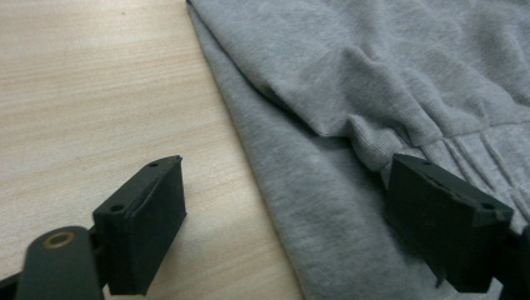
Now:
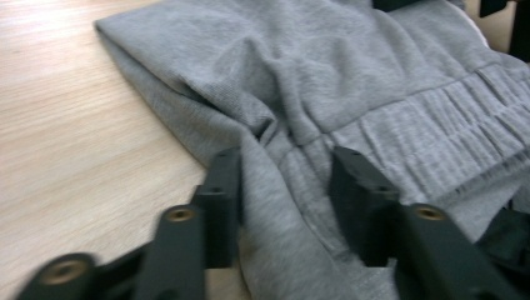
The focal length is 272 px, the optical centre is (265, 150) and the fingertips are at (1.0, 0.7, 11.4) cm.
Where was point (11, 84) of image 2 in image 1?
[118, 43]
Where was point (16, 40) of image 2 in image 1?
[123, 2]
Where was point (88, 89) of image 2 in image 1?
[181, 57]
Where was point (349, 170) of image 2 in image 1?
[431, 182]
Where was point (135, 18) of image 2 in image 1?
[227, 1]
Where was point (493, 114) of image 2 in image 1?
out of view
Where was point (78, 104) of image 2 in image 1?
[172, 70]
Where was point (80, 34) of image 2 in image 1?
[174, 3]
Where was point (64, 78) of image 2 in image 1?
[162, 44]
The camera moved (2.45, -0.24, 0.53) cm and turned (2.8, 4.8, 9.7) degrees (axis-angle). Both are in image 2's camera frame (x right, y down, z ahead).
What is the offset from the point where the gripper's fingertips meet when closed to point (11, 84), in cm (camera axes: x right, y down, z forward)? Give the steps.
Same point in image 1: (118, 43)
Lens distortion: small
Corrected for the turn = (118, 43) rotated by (-2.8, -4.8, -9.7) degrees = (74, 82)
Shift in x = 74 - 11 = 63 px
Pixels from centre = 74 - 265 = -191 px
Depth = (focal length * move right - pixels from centre * move ahead) / shift = (272 * 2.45 - (-191) * 0.53) / 63 = (666.4 - (-101.23)) / 63 = 767.63 / 63 = 12.2 cm
Right of the camera = (x - centre x) * depth / focal length = (11 - 265) * 12.2 / 272 = -11.4 cm
Down from the camera = (y - centre y) * depth / focal length = (84 - 150) * 12.2 / 272 = -3.0 cm
From the fingertips = (right, down, depth) - fingertips = (-11.4, -3.0, 12.2) - (1.0, 0.7, 11.4) = (-12.4, -3.7, 0.8) cm
Between the fingers? no
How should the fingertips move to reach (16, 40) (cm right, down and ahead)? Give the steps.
Same point in image 1: (123, 2)
Lens distortion: small
Corrected for the turn = (123, 2) rotated by (-2.8, -4.8, -9.7) degrees = (73, 40)
Shift in x = 73 - 16 = 57 px
Pixels from centre = 73 - 265 = -192 px
Depth = (focal length * move right - pixels from centre * move ahead) / shift = (272 * 2.45 - (-192) * 0.53) / 57 = (666.4 - (-101.76)) / 57 = 768.16 / 57 = 13.5 cm
Right of the camera = (x - centre x) * depth / focal length = (16 - 265) * 13.5 / 272 = -12.4 cm
Down from the camera = (y - centre y) * depth / focal length = (40 - 150) * 13.5 / 272 = -5.5 cm
From the fingertips = (right, down, depth) - fingertips = (-12.4, -5.5, 13.5) - (1.0, 0.7, 11.4) = (-13.4, -6.2, 2.1) cm
Between the fingers? no
